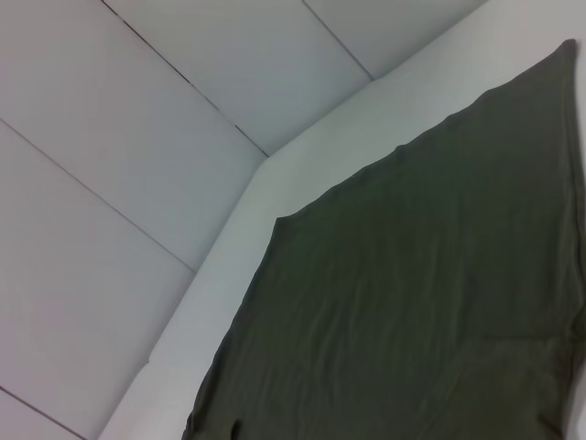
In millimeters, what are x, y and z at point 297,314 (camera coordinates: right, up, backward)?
(-2, -115, -687)

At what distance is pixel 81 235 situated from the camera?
1.074 m

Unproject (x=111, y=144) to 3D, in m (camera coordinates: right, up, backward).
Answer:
(-0.394, 0.164, -1.175)

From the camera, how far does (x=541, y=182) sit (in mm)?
491

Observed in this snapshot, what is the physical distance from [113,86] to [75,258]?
1.315ft

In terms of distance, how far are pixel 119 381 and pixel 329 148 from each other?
583mm

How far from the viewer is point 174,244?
1192 mm

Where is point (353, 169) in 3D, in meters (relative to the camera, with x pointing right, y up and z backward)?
(0.088, 0.085, -0.882)

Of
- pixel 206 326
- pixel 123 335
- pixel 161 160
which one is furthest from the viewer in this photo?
pixel 161 160

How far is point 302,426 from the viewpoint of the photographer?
1.707 feet

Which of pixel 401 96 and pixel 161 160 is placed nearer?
pixel 401 96

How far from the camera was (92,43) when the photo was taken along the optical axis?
4.012 ft

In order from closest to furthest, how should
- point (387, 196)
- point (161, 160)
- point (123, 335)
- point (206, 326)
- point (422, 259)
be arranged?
point (422, 259) → point (387, 196) → point (206, 326) → point (123, 335) → point (161, 160)

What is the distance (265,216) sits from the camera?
1079 mm

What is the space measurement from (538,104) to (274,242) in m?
0.478

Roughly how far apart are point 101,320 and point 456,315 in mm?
777

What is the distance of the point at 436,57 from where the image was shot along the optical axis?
0.943 m

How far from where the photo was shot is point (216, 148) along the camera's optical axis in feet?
4.408

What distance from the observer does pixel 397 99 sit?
0.945 metres

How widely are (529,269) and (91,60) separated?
1.067m

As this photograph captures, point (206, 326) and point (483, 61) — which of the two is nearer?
point (483, 61)

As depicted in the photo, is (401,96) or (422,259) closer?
(422,259)

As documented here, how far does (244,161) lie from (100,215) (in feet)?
1.317
